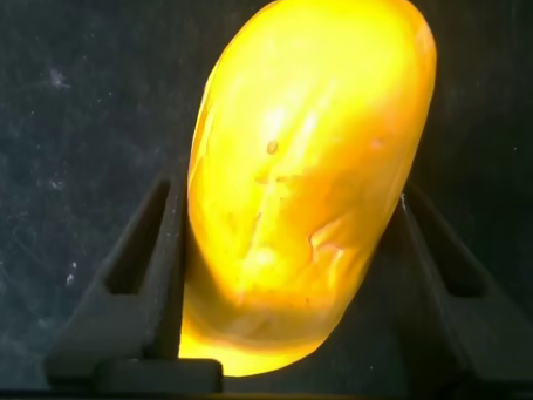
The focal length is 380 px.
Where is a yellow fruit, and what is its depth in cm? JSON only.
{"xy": [320, 85], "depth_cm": 8.3}
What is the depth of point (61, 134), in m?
0.125
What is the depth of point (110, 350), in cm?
7.3
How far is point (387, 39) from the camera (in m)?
0.084
